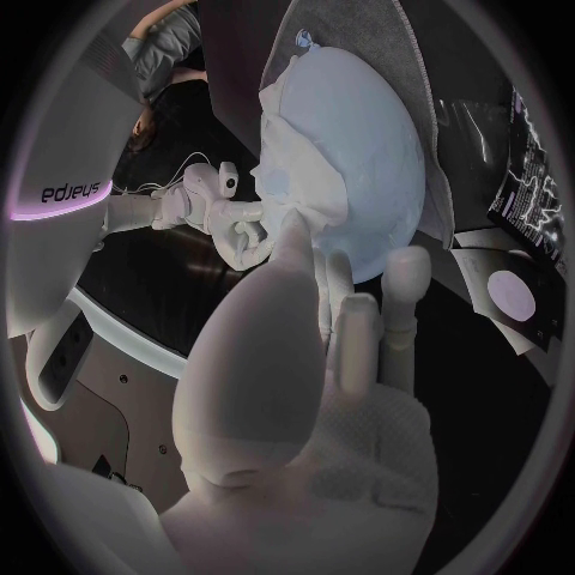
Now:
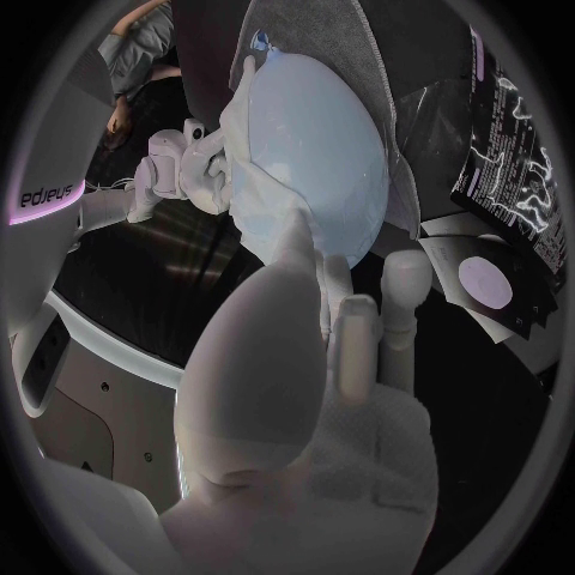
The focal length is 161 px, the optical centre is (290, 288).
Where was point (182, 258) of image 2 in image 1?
[204, 258]
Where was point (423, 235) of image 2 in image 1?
[455, 246]
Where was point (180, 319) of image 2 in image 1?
[200, 317]
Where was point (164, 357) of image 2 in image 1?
[183, 353]
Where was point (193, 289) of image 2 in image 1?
[215, 288]
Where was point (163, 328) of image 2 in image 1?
[183, 325]
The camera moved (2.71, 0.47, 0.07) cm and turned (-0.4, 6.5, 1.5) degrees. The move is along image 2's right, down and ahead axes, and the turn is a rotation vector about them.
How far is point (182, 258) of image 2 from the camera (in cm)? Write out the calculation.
Match in image 1: (204, 258)
Lens distortion: too large to triangulate
Estimated depth ≈ 109.3 cm
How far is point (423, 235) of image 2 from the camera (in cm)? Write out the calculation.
Match in image 1: (455, 246)
Lens distortion: too large to triangulate
Estimated depth ≈ 17.8 cm
